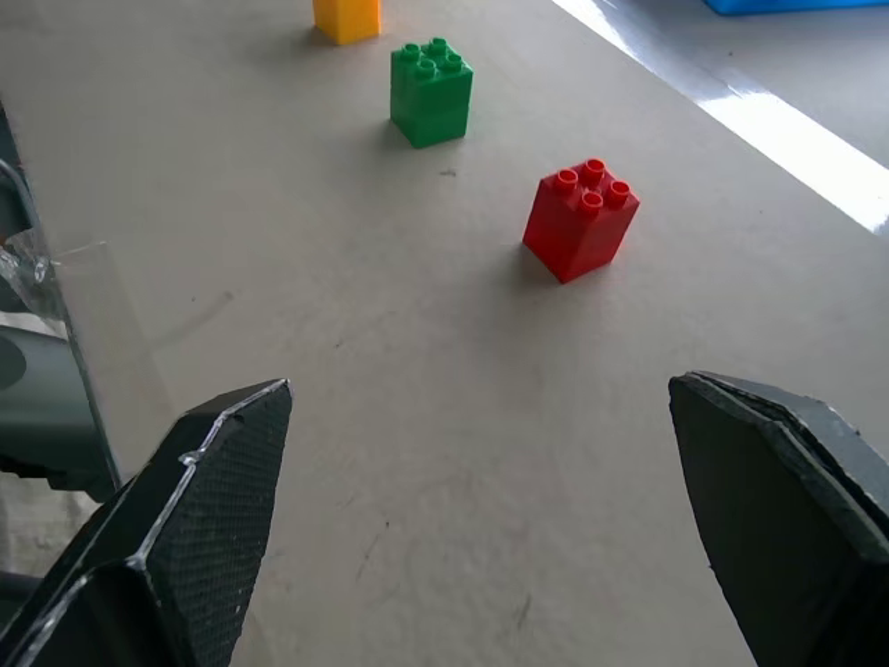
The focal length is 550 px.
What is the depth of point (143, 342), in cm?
20.2
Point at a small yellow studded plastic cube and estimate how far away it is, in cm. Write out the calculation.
Location: (347, 21)
Opposite edges: (316, 22), (379, 22)
Apparent size = 379 - 316 = 63 px
Actual size: about 4.1 cm
Depth = focal length * actual size / apparent size = 550 * 4.1 / 63 = 35.8 cm
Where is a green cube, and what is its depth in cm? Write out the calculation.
Location: (431, 96)
Opposite edges: (431, 40), (431, 143)
Apparent size = 143 - 40 = 103 px
Actual size: about 4.9 cm
Depth = focal length * actual size / apparent size = 550 * 4.9 / 103 = 26.2 cm
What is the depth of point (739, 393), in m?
0.083
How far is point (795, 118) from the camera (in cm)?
34.4
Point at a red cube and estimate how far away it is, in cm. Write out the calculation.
Location: (585, 209)
Opposite edges: (537, 257), (616, 181)
Apparent size = sqrt((616 - 537)^2 + (257 - 181)^2) = 110 px
Actual size: about 4.5 cm
Depth = focal length * actual size / apparent size = 550 * 4.5 / 110 = 22.5 cm
